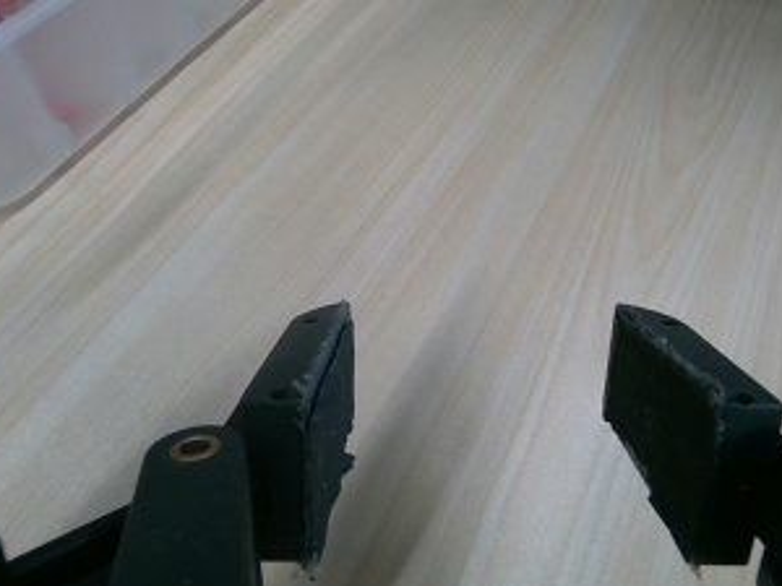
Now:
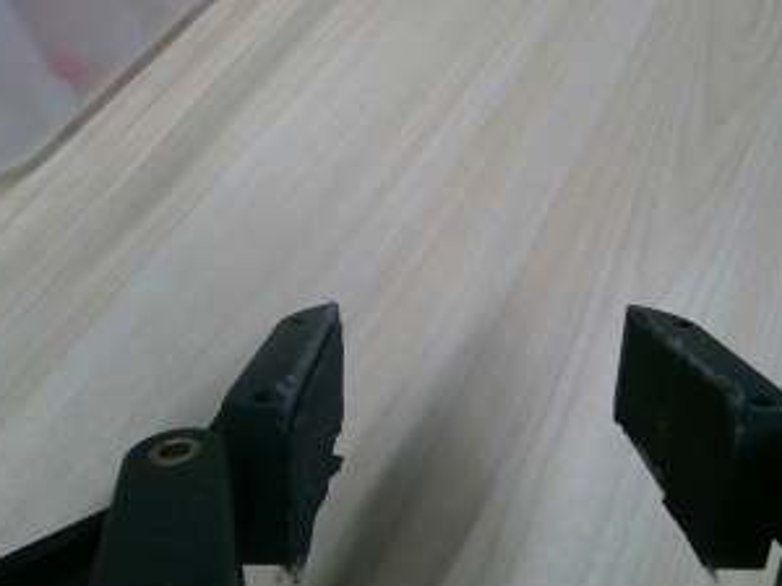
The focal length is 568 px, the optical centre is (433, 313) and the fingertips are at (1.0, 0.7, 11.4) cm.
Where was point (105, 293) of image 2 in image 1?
[94, 323]
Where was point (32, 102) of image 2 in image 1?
[31, 144]
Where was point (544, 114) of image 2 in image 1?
[513, 163]
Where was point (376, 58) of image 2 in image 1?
[357, 107]
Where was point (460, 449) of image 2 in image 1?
[440, 458]
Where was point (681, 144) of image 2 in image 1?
[639, 193]
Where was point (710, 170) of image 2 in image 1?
[665, 218]
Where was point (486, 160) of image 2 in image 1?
[458, 205]
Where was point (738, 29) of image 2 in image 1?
[691, 89]
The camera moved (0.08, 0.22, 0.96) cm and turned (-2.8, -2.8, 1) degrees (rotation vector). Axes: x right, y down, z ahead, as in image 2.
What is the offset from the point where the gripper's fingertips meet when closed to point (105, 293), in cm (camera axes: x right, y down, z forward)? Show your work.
Same point in image 1: (94, 323)
Lens distortion: small
Without the rotation = (94, 323) rotated by (2.8, 2.8, -1) degrees = (131, 301)
Shift in x = 131 - 105 = 26 px
Pixels from centre = 131 - 433 = -302 px
Depth = (focal length * move right - pixels from centre * move ahead) / shift = (568 * 0.08 - (-302) * 0.96) / 26 = (45.44 - (-289.92)) / 26 = 335.36 / 26 = 12.9 cm
Right of the camera = (x - centre x) * depth / focal length = (105 - 433) * 12.9 / 568 = -7.4 cm
Down from the camera = (y - centre y) * depth / focal length = (293 - 313) * 12.9 / 568 = -0.5 cm
From the fingertips = (right, down, depth) - fingertips = (-7.4, -0.5, 12.9) - (1.0, 0.7, 11.4) = (-8.4, -1.2, 1.5) cm
Between the fingers? no
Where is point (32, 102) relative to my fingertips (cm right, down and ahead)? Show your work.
Same point in image 1: (31, 144)
Lens distortion: small
Without the rotation = (31, 144) rotated by (2.8, 2.8, -1) degrees = (63, 126)
Shift in x = 63 - 32 = 31 px
Pixels from centre = 63 - 433 = -370 px
Depth = (focal length * move right - pixels from centre * move ahead) / shift = (568 * 0.08 - (-370) * 0.96) / 31 = (45.44 - (-355.2)) / 31 = 400.64 / 31 = 12.9 cm
Right of the camera = (x - centre x) * depth / focal length = (32 - 433) * 12.9 / 568 = -9.1 cm
Down from the camera = (y - centre y) * depth / focal length = (102 - 313) * 12.9 / 568 = -4.8 cm
From the fingertips = (right, down, depth) - fingertips = (-9.1, -4.8, 12.9) - (1.0, 0.7, 11.4) = (-10.1, -5.5, 1.5) cm
Between the fingers? no
